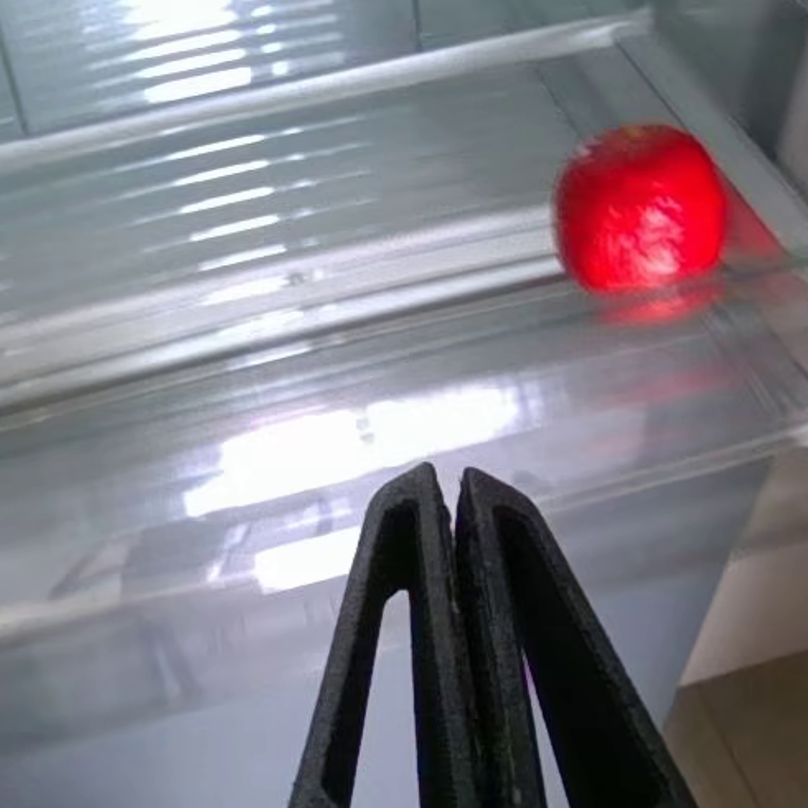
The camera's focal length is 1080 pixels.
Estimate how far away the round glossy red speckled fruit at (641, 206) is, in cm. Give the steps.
Physical span ~ 7.9 cm
Edge pixels: (554, 222), (725, 191)
Span in the image = sqrt((725 - 554)**2 + (222 - 191)**2) = 174 px
Depth = focal length * physical span / span in the image = 1080 * 7.9 / 174 = 49.0 cm
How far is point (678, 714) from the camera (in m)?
1.302
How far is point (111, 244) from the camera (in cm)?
59.3
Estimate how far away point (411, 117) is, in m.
0.616
